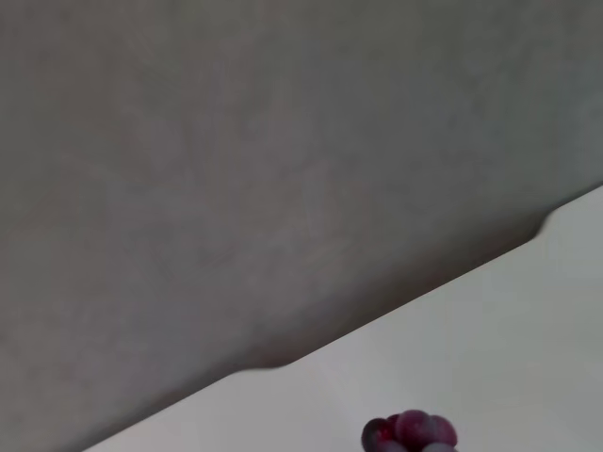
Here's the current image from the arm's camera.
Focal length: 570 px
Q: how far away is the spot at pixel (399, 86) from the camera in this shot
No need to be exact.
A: approximately 49 cm
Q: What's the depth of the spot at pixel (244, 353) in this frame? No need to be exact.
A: approximately 59 cm
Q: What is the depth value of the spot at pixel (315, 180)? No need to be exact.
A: approximately 52 cm
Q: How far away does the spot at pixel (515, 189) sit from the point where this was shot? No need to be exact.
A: approximately 62 cm
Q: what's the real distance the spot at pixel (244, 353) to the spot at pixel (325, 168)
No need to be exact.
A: approximately 22 cm
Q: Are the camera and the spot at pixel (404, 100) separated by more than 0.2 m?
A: yes
